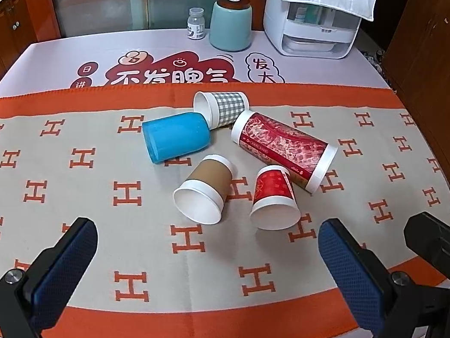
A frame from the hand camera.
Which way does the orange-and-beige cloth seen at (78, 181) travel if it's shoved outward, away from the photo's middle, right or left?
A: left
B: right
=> A
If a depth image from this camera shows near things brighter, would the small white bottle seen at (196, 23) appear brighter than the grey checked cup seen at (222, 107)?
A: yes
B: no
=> B
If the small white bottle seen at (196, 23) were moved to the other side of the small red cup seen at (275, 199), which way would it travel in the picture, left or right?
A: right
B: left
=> A
